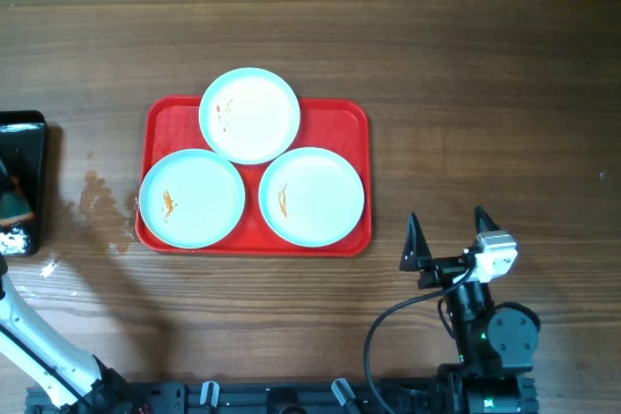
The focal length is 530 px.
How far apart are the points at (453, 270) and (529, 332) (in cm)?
11.9
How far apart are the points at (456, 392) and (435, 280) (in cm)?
13.9
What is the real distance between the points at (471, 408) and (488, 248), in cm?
22.2
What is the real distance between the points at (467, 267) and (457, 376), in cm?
13.6
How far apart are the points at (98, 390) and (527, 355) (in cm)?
51.1
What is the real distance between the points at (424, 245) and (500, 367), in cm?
17.4
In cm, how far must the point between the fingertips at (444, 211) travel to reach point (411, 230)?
5.7
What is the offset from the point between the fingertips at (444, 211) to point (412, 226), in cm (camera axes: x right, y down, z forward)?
-5.1, 2.1, -1.8
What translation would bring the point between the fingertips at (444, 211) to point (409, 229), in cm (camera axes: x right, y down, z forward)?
-5.1, 2.6, -0.9
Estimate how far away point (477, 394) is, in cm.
63.1
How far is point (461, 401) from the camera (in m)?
0.637
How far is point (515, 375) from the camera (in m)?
0.655
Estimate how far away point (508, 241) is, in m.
0.700
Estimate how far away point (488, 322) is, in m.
0.591
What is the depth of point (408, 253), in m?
0.734
